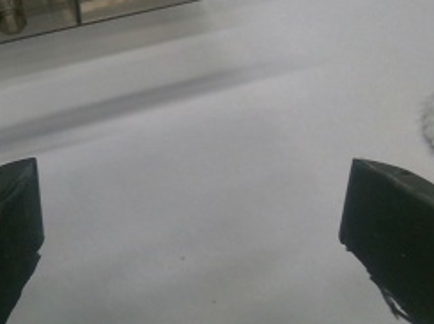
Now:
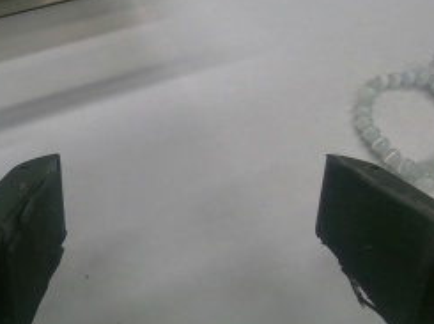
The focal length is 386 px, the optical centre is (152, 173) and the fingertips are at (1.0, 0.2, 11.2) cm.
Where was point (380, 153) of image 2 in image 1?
out of view
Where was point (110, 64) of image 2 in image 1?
[191, 66]
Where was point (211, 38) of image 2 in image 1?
[285, 45]
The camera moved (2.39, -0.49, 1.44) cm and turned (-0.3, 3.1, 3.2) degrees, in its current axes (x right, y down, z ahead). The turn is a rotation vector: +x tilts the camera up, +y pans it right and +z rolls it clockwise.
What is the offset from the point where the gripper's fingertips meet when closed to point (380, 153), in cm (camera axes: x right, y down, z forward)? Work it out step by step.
Same point in image 1: out of view, so can't triangulate
Estimated depth ≈ 13.7 cm
Right of the camera = (x - centre x) × depth / focal length = (380 - 152) × 13.7 / 386 = 8.1 cm
Down from the camera = (y - centre y) × depth / focal length = (153 - 173) × 13.7 / 386 = -0.7 cm
Offset = (right, down, depth) - fingertips = (8.1, -0.7, 13.7) - (1.0, 0.2, 11.2) = (7.1, -0.9, 2.5) cm
Between the fingers? no
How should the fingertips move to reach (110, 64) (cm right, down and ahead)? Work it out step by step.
Same point in image 1: (191, 66)
Lens distortion: small
With the camera's turn undone = (191, 66) rotated by (0.3, -3.1, -3.2) degrees = (164, 63)
Parallax in x = 164 - 110 = 54 px
Pixels from centre = 164 - 152 = 12 px
Depth = (focal length × move right - pixels from centre × move ahead) / parallax = (386 × 2.39 - 12 × 1.44) / 54 = (922.54 - 17.28) / 54 = 905.26 / 54 = 16.8 cm
Right of the camera = (x - centre x) × depth / focal length = (110 - 152) × 16.8 / 386 = -1.8 cm
Down from the camera = (y - centre y) × depth / focal length = (64 - 173) × 16.8 / 386 = -4.7 cm
Offset = (right, down, depth) - fingertips = (-1.8, -4.7, 16.8) - (1.0, 0.2, 11.2) = (-2.8, -4.9, 5.6) cm
Between the fingers? no
